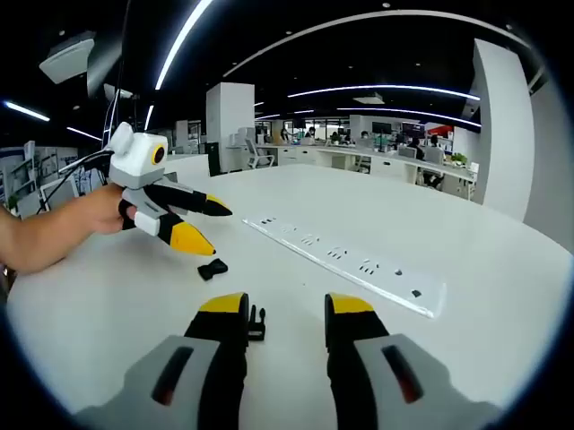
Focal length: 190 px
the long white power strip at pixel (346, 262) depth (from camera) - 19.9 cm
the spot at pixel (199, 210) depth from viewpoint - 26.0 cm
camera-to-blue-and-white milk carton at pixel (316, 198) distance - not found
